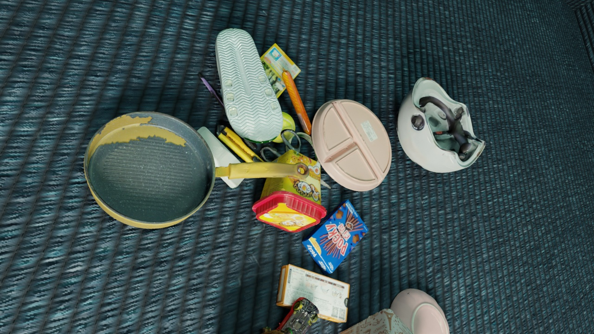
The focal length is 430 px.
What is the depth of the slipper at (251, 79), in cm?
84.5
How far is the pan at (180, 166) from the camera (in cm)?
70.2
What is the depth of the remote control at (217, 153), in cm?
79.5
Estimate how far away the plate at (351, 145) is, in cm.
98.8
